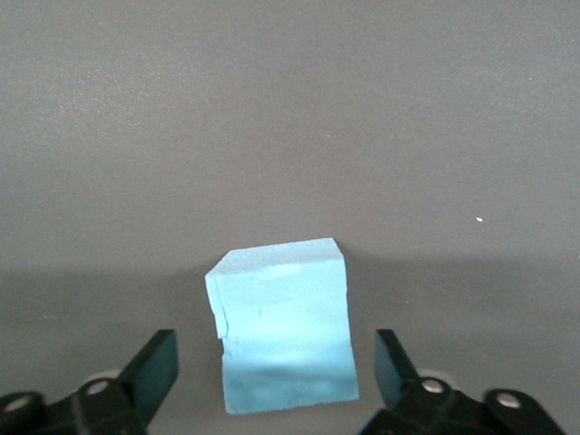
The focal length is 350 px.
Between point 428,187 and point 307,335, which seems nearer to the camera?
point 307,335

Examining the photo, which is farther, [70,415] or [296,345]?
[296,345]

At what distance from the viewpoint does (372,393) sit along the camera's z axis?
0.699 feet

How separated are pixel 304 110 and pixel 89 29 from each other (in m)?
0.124

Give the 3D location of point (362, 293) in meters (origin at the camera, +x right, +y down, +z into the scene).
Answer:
(0.042, 0.044, 0.206)

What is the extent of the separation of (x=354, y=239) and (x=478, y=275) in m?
0.077

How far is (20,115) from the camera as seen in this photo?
0.191m

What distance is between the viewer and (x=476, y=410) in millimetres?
101

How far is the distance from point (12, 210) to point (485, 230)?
0.272 metres

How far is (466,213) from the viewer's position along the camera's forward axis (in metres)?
0.203

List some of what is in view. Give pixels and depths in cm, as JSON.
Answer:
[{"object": "block", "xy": [283, 321], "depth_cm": 14.1}]

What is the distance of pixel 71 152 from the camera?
19.4 centimetres

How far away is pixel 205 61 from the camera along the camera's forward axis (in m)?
0.191

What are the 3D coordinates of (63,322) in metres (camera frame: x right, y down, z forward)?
(-0.134, 0.061, 0.204)

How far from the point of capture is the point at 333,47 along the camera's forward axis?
0.628ft

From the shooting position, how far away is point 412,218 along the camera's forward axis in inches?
7.97

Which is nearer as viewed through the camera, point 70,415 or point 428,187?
point 70,415

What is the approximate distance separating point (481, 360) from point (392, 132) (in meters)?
0.148
